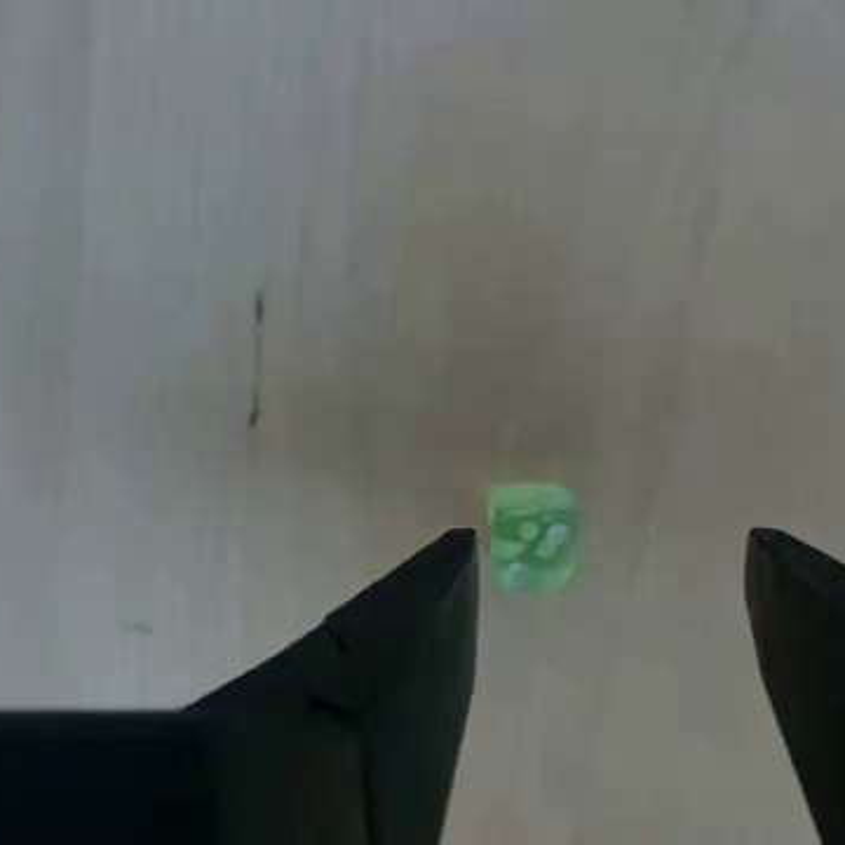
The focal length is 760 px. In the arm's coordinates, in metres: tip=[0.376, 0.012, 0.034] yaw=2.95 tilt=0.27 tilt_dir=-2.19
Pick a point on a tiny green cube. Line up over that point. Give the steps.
Tiny green cube: pixel (531, 538)
Spot straight below the gripper: (582, 533)
Offset right in the image: about -0.008 m
Offset up in the image: about 0.000 m
Image right, in the arm's axes = (cos(yaw), sin(yaw)) = (cos(2.95), sin(2.95)) = (-0.982, 0.190)
Image up, in the arm's axes = (-sin(yaw), cos(yaw)) = (-0.190, -0.982)
Move = offset right * image right + offset up * image up = -0.008 * (-0.982, 0.190) + 0.000 * (-0.190, -0.982) = (0.008, -0.002) m
Goal = tip + move = (0.376, 0.012) + (0.008, -0.002) = (0.384, 0.010) m
Distance to move = sqrt(0.008^2 + (-0.002)^2) = 0.008 m
Lined up to begin with (within 0.02 m)? 0.008 < 0.02, so yes
